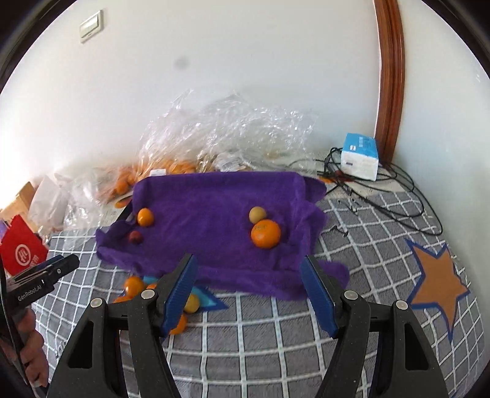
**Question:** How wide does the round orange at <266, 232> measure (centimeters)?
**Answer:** About 4.1 cm, judging by the image.

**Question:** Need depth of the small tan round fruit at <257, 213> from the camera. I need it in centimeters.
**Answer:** 28.5 cm or so.

